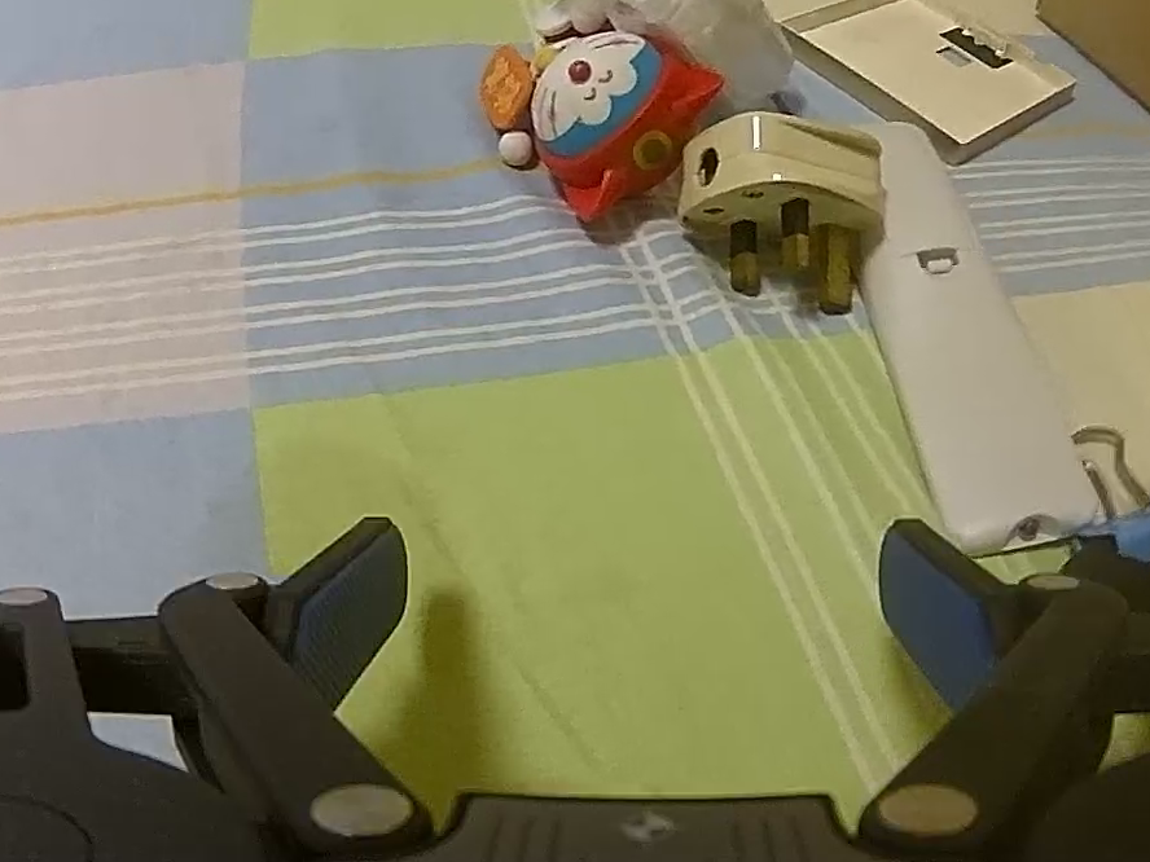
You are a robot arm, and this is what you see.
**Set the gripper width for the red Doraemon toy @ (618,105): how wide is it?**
The estimated width of the red Doraemon toy @ (618,105) is 4.2 cm.

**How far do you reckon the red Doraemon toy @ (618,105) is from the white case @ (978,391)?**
From the red Doraemon toy @ (618,105) to the white case @ (978,391) it is 11.2 cm.

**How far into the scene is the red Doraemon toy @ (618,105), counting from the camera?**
Measured from the camera, the red Doraemon toy @ (618,105) is 23.7 cm away.

